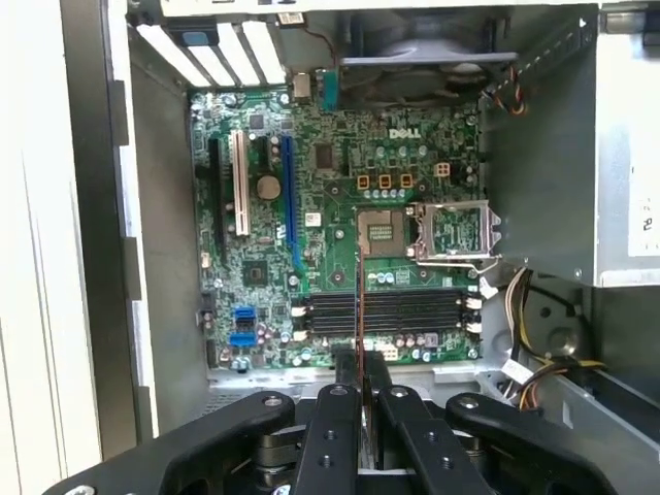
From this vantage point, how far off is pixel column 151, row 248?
0.271 metres

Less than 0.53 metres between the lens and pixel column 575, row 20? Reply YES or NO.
YES

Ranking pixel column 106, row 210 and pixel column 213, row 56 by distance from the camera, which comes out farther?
Pixel column 213, row 56

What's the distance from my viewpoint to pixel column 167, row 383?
0.289 metres

